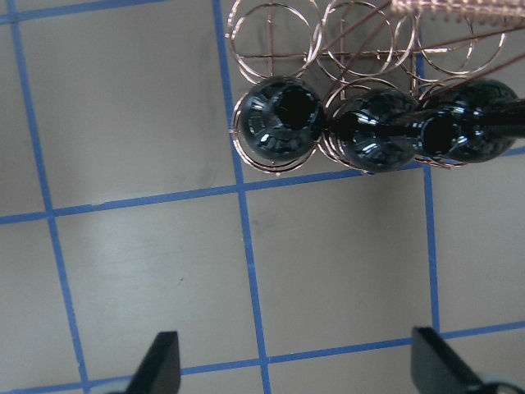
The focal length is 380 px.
Along the gripper's own up/down axis, how far is the bottle located at (294, 131) from the gripper's pointing line?
Answer:
up: 93 mm
Along the direction of approach, how far does the bottle located at (294, 131) lie ahead of the tips?
Answer:
around 153 mm
Please report the left/right offset of the bottle located at (294, 131) from the gripper.
Answer:
right: 11 mm
